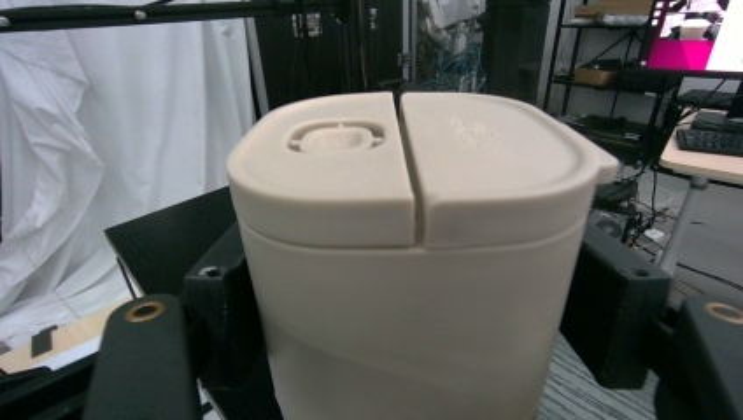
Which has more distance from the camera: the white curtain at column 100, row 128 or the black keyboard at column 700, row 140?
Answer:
The white curtain.
